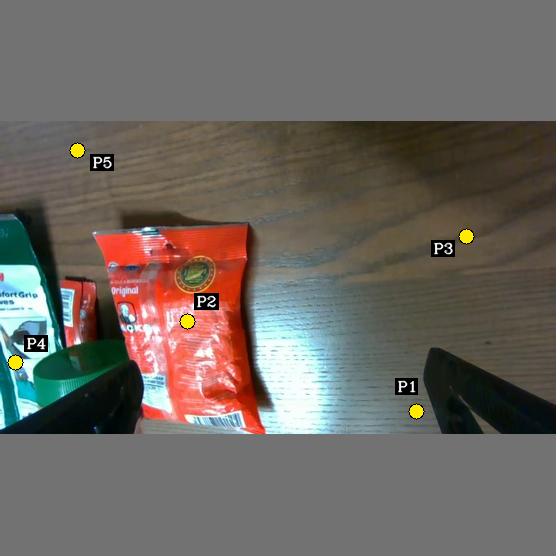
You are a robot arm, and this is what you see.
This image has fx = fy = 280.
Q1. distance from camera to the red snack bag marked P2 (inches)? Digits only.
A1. 7.5

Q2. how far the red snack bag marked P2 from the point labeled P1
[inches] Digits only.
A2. 6.9

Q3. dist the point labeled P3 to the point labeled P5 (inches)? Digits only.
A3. 11.2

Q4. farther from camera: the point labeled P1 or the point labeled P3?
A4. point labeled P1

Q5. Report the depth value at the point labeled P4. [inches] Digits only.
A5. 10.3

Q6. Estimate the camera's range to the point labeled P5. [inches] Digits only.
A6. 8.6

